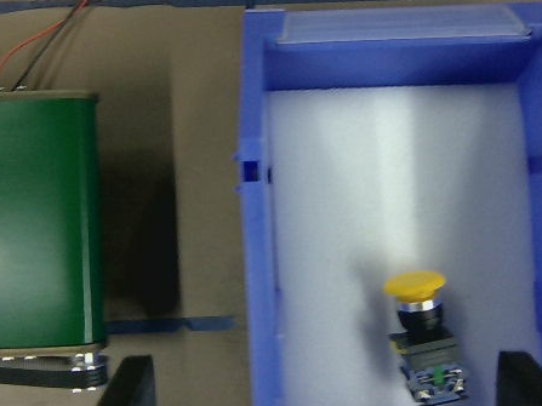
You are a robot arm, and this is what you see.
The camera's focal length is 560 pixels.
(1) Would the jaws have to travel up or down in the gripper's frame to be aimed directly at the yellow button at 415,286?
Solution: Down.
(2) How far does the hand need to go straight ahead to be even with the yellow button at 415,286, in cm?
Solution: Roughly 19.1cm.
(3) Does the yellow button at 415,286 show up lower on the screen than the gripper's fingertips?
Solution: No.
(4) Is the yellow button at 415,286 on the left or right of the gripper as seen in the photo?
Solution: Right!
